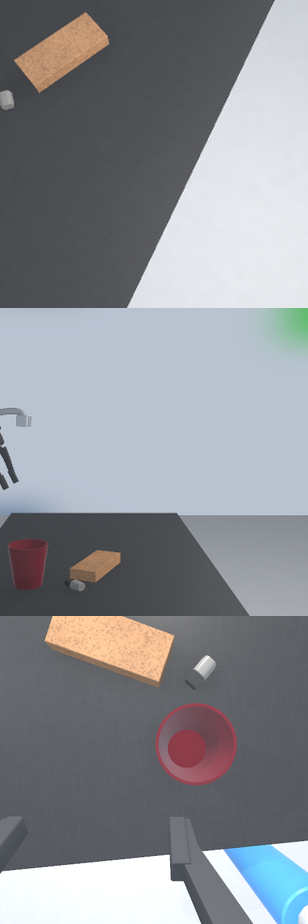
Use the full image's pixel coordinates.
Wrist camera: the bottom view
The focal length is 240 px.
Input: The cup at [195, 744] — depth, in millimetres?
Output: 319 mm.
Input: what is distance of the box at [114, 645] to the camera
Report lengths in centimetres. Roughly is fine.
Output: 30 cm.
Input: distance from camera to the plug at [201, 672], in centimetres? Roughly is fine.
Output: 30 cm.
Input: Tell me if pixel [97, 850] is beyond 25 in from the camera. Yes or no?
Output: No.
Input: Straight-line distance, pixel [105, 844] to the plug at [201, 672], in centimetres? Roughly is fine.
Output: 26 cm.
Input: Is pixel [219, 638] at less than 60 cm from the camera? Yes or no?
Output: Yes.
